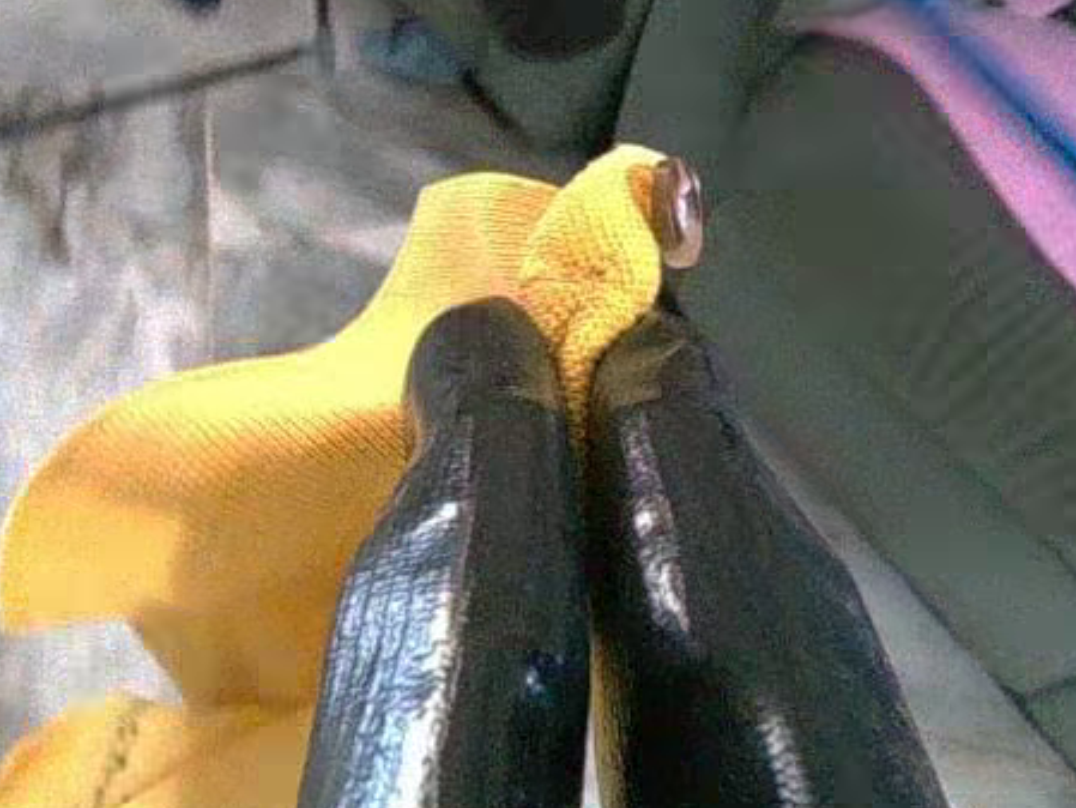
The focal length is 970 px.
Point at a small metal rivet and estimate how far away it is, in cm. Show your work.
Position in the image: (676, 219)
Edge pixels: (676, 159), (676, 267)
Span in pixels = 267 − 159 = 108 px
Physical span ≈ 1.1 cm
Depth = focal length × physical span ÷ span in pixels = 970 × 1.1 ÷ 108 = 9.9 cm
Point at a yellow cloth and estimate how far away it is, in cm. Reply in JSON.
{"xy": [204, 514], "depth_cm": 11.5}
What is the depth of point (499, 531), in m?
0.063
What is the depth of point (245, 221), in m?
1.105
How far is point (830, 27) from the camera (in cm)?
82.0
